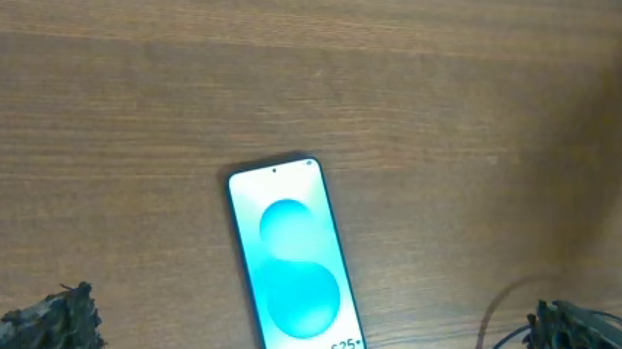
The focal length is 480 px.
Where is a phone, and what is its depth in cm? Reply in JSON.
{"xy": [282, 211], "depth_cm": 35.5}
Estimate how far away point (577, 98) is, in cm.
49.8
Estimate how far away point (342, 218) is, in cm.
38.1
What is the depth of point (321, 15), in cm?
41.4
